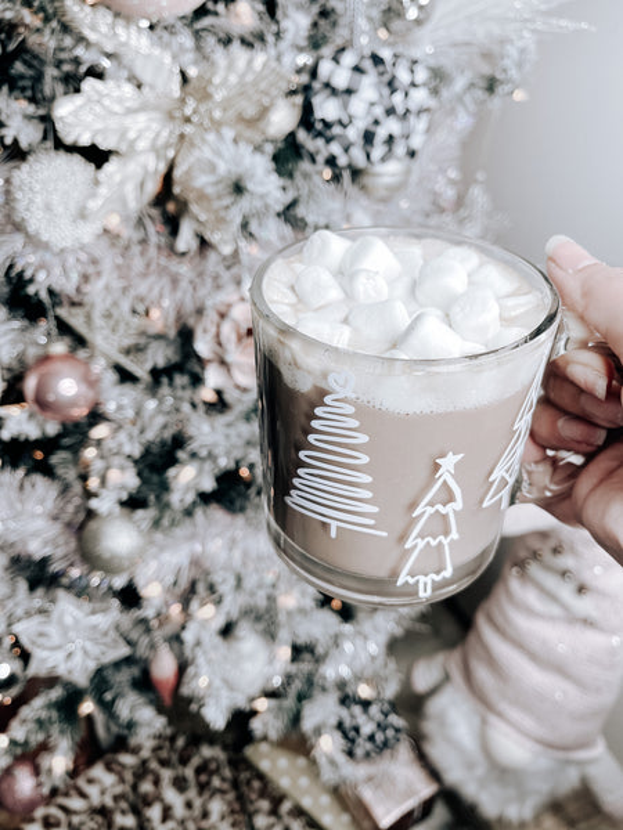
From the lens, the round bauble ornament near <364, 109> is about 65.8 cm away.
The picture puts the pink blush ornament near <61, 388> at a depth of 70.9 cm.
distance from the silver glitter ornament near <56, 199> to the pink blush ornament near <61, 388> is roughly 14.4 cm
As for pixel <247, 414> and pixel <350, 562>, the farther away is pixel <247, 414>.
